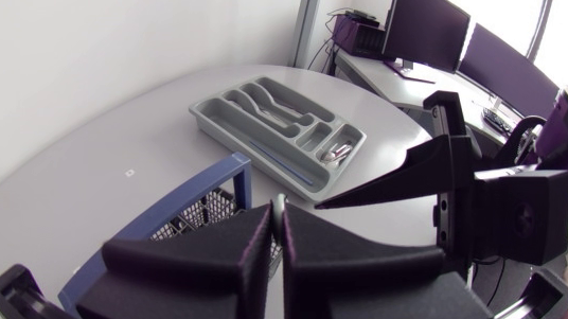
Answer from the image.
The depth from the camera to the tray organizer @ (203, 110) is 55 cm.
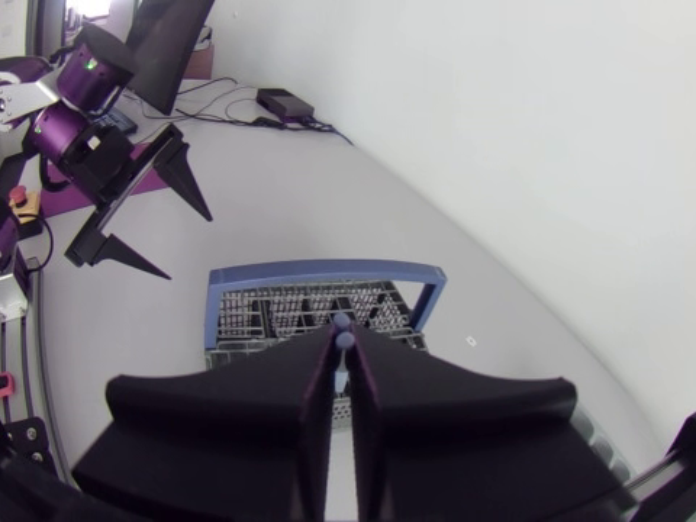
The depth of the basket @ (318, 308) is 35 cm.
